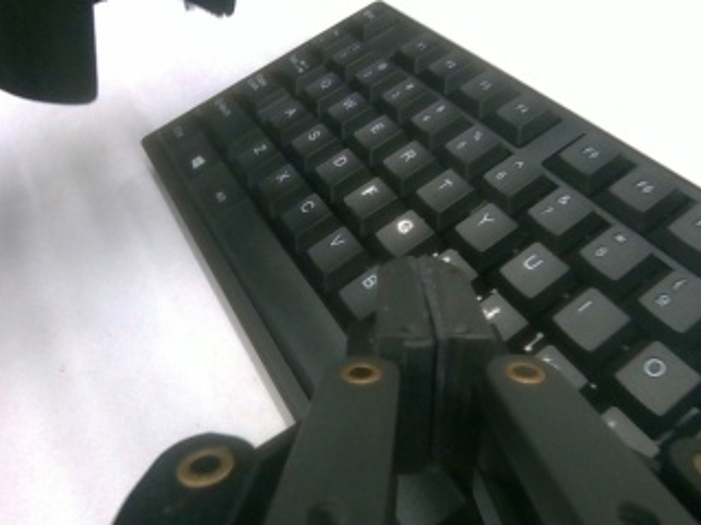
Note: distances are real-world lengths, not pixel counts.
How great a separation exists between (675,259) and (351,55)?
0.143 meters

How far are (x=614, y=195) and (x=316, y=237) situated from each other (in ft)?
0.289

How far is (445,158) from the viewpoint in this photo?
0.156 metres

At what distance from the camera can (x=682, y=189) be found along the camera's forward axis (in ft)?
0.419

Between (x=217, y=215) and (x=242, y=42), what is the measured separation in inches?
5.51

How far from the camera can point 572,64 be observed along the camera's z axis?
0.648 feet

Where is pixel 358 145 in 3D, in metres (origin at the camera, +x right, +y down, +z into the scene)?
(0.003, -0.041, 0.168)

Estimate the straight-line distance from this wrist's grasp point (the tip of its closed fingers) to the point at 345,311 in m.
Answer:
0.028

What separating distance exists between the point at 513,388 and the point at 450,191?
0.090 metres

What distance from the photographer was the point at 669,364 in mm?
103

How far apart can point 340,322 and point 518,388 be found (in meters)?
0.076

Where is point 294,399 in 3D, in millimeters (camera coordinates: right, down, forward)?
(-14, 34, 119)

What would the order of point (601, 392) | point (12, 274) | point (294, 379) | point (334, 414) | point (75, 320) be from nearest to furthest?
point (334, 414) → point (601, 392) → point (294, 379) → point (75, 320) → point (12, 274)

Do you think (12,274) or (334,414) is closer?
(334,414)

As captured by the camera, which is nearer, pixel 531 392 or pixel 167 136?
pixel 531 392

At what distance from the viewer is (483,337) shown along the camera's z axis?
0.074 meters

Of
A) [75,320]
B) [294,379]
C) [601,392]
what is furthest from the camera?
[75,320]

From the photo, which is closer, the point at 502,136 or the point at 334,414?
the point at 334,414

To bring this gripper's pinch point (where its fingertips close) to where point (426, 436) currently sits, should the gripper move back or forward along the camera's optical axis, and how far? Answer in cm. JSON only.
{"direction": "back", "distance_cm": 3.6}

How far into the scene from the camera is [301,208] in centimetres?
15.7

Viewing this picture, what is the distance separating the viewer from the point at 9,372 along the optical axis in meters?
0.170

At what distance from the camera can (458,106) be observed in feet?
0.560

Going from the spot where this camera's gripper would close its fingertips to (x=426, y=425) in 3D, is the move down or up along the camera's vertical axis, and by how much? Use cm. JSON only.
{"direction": "down", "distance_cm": 1.7}

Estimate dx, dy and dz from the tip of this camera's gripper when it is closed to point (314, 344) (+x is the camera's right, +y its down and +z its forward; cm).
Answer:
(-2.4, 1.4, 1.9)

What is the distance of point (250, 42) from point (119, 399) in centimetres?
19.4

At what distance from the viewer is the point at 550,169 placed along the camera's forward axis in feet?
0.478

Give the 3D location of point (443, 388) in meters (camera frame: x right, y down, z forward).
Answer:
(0.015, 0.020, 0.074)
